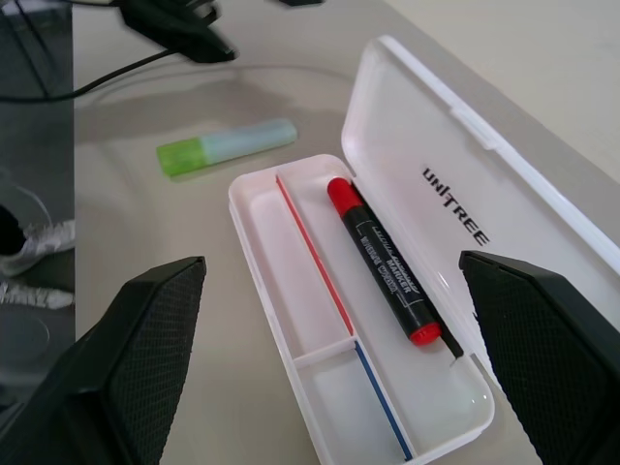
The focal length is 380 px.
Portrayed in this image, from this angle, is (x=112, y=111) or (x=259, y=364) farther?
(x=112, y=111)

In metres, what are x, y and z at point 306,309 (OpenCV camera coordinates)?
(0.001, 0.046, 0.224)

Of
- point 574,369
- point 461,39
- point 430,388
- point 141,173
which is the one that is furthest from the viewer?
point 461,39

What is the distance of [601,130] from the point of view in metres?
0.332

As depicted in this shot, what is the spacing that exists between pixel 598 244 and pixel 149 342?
0.145m

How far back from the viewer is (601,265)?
13.4 centimetres

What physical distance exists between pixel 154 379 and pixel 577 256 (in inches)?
5.88

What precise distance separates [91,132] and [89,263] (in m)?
0.147

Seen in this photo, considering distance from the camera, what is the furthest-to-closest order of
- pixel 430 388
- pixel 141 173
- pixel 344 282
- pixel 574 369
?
pixel 141 173 → pixel 344 282 → pixel 430 388 → pixel 574 369

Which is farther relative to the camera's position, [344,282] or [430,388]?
[344,282]

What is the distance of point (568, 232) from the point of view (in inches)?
5.62

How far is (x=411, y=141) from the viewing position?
218 millimetres

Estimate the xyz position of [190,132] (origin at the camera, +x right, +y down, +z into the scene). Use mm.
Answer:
(-101, -88, 336)

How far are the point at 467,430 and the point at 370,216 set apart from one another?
0.420 feet

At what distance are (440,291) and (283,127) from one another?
190 mm

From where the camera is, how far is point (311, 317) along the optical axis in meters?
0.221

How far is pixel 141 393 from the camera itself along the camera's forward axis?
0.210 feet

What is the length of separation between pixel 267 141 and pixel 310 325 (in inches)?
6.54

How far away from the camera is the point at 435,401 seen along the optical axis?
0.192m

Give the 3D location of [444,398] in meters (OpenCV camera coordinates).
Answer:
(0.071, 0.085, 0.192)

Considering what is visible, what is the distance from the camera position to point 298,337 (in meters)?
0.215

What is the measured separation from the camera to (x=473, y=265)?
0.096 metres
